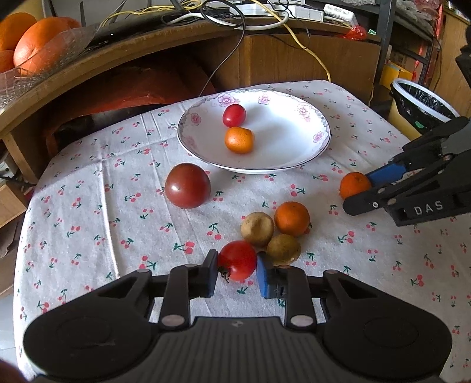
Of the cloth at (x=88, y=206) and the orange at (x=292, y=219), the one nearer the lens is the orange.
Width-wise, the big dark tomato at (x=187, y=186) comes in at 0.042 metres.
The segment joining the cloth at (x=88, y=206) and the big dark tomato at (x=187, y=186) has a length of 0.130 metres.
